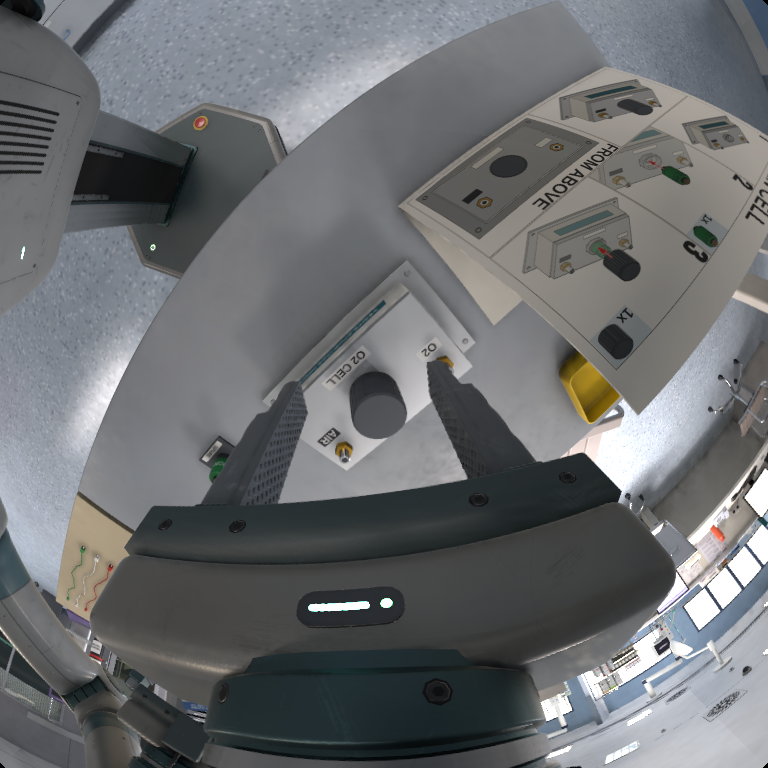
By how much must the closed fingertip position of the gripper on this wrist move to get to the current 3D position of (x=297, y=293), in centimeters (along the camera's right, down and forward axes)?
(-8.6, -10.5, 14.2)

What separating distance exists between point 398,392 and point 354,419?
0.050m

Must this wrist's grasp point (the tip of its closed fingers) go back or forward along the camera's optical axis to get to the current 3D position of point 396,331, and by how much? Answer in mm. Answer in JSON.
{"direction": "forward", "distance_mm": 116}

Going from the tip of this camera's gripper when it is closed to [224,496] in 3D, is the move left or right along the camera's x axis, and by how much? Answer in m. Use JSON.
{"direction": "left", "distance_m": 0.042}

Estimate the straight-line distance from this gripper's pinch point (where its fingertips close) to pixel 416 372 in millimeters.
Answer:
149

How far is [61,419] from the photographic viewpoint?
3.891ft

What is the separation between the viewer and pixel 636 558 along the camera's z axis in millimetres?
42

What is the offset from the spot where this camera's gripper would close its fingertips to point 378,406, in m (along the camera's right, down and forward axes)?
(0.007, 0.018, 0.096)

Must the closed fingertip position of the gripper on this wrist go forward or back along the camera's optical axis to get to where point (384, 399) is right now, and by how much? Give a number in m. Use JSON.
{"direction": "forward", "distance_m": 0.094}

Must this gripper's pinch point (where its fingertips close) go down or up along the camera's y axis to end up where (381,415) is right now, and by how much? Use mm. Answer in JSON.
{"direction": "down", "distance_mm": 27}

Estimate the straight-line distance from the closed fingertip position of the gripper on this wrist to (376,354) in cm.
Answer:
12.9

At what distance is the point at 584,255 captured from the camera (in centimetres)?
19.7

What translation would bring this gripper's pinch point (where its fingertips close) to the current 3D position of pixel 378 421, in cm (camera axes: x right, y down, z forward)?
(0.7, 3.3, 10.4)

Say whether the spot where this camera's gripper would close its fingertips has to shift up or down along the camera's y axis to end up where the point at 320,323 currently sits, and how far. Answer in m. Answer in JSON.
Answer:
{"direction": "up", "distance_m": 0.073}

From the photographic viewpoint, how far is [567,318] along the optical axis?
0.194m

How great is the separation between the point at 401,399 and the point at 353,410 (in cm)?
4.7

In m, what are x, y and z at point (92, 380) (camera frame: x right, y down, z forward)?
(-1.425, -0.017, 1.140)

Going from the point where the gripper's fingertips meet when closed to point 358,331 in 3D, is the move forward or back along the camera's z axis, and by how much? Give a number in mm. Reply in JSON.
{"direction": "forward", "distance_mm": 127}

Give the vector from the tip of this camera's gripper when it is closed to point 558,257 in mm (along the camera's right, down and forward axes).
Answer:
(143, -98, 0)

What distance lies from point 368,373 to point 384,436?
6.7 cm
